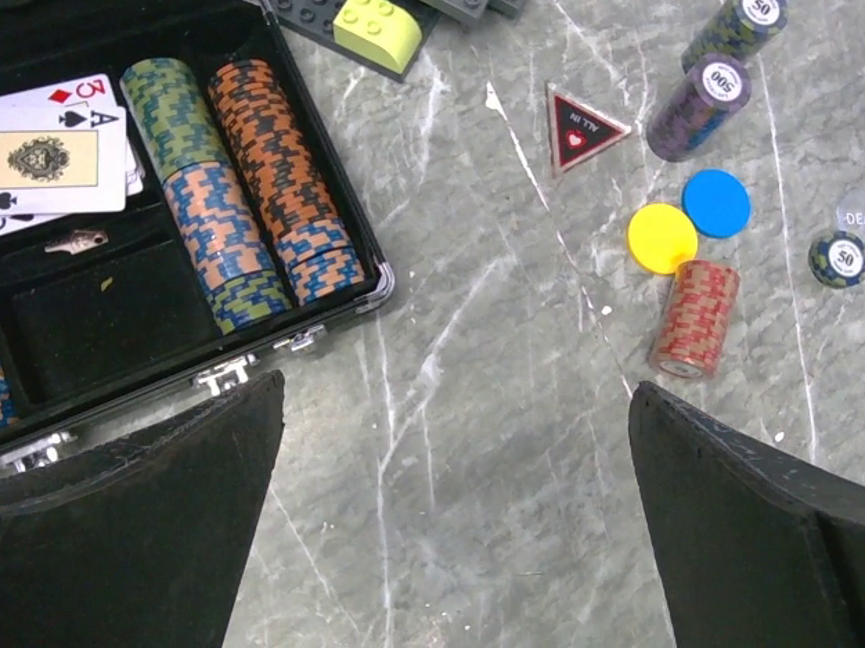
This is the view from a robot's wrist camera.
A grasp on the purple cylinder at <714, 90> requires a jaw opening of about 34 mm.
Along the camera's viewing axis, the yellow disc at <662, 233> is 404 mm out.
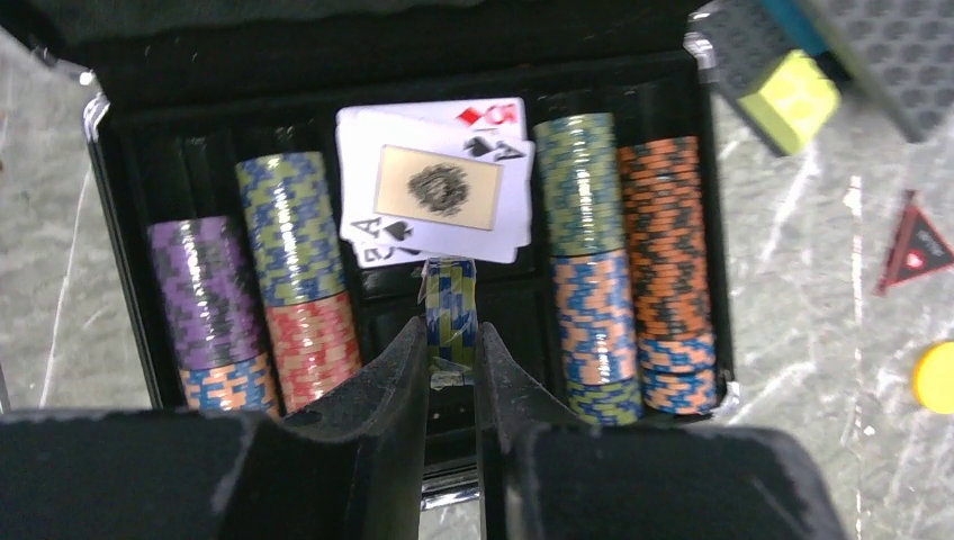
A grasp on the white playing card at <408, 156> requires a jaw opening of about 63 mm.
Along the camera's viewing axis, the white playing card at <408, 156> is 238 mm out.
